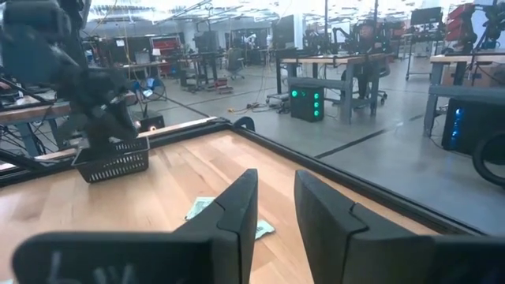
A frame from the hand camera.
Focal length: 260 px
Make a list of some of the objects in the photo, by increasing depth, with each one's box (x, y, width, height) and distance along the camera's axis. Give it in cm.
1. wooden top workbench: [0, 131, 435, 153], 47.8 cm
2. black computer tower: [442, 99, 63, 64], 235.2 cm
3. cardboard box: [441, 63, 64, 25], 250.1 cm
4. black computer tower: [290, 85, 34, 37], 353.1 cm
5. black monitor: [410, 7, 33, 19], 364.7 cm
6. black monitor: [272, 15, 23, 34], 365.0 cm
7. office chair: [226, 48, 19, 32], 490.3 cm

